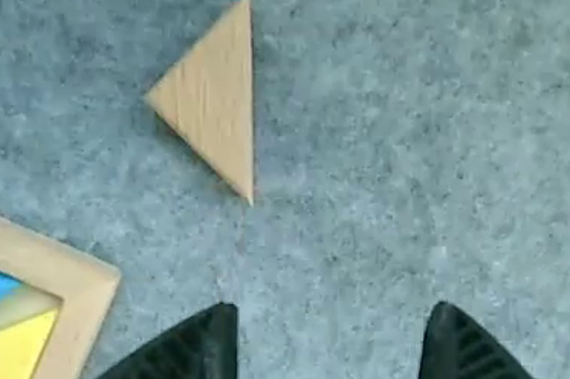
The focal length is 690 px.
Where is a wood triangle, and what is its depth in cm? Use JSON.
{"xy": [210, 104], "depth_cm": 15.7}
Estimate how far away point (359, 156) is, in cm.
16.8
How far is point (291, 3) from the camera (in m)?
0.164
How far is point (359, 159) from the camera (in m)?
0.168
